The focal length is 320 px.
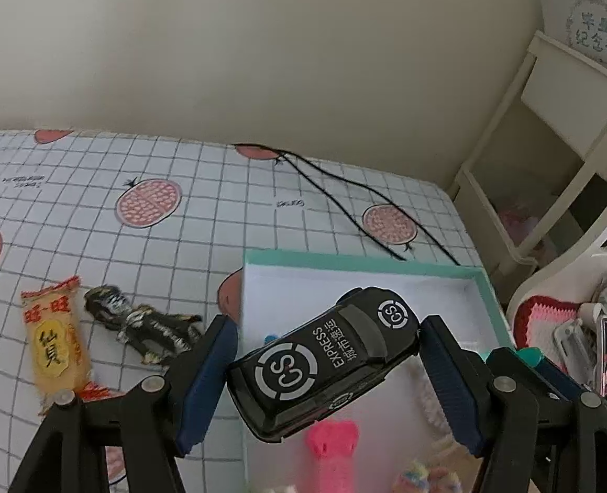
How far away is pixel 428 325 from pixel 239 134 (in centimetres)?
42.8

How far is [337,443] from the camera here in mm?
165

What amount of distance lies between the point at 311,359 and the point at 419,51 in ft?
1.443

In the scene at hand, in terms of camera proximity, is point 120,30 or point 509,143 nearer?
point 120,30

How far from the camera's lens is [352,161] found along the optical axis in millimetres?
509

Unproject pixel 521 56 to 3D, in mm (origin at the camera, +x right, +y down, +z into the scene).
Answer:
(333, -295, 351)

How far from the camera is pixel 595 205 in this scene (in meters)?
0.482

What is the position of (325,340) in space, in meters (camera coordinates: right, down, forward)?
(0.007, 0.029, 0.097)

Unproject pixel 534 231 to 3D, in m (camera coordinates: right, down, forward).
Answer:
(0.297, -0.017, 0.339)

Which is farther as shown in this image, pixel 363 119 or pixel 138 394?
pixel 363 119

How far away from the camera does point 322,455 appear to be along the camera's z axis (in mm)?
160

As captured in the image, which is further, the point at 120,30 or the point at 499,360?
the point at 120,30

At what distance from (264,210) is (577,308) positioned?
447 millimetres

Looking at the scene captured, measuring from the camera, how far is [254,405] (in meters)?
0.089

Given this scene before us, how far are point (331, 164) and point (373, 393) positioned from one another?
0.284 meters

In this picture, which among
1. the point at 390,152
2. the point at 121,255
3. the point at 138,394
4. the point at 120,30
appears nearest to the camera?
the point at 138,394

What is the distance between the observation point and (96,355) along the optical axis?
0.187 metres

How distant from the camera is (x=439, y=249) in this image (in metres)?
0.351

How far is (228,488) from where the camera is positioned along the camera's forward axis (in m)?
0.156

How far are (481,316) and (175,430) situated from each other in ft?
0.980

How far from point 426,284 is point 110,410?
0.283 m

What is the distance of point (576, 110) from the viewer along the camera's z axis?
267 mm

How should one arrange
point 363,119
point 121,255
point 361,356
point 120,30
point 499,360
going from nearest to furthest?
1. point 361,356
2. point 499,360
3. point 121,255
4. point 120,30
5. point 363,119
